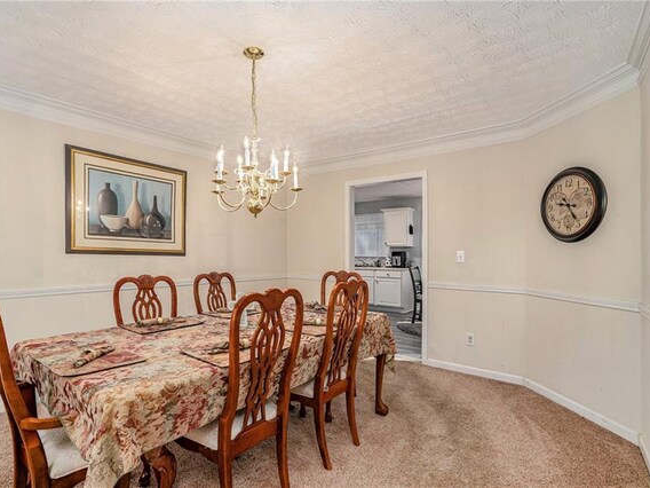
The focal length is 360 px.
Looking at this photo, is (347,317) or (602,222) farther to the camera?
(602,222)

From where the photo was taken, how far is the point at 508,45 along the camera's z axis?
2.11 m

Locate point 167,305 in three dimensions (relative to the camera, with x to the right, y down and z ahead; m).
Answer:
(-1.59, 0.62, 3.56)

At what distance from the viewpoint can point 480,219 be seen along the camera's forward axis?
364 centimetres

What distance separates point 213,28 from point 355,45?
782 millimetres

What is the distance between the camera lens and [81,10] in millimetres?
1711

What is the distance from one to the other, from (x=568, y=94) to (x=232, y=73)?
2446 mm

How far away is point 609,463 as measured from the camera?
213cm

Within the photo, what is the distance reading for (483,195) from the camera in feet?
11.9

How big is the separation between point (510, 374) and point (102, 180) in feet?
13.5

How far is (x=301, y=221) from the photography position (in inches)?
193

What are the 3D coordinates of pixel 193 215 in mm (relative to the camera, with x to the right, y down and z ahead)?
(-1438, -307, 3867)

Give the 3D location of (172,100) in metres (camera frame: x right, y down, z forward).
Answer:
(-1.21, -1.13, 2.78)

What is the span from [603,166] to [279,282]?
3.61 m

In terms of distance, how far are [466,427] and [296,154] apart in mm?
3229

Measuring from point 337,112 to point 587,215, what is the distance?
2.05m

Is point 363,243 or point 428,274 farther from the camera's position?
point 363,243

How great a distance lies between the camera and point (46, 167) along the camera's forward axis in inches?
110

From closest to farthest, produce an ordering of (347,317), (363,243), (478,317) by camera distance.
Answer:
1. (347,317)
2. (478,317)
3. (363,243)

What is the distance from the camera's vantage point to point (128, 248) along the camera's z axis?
3.29 meters

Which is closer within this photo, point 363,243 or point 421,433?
point 421,433

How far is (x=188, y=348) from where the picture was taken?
1.76 metres

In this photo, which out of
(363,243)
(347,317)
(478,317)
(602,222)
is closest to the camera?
(347,317)
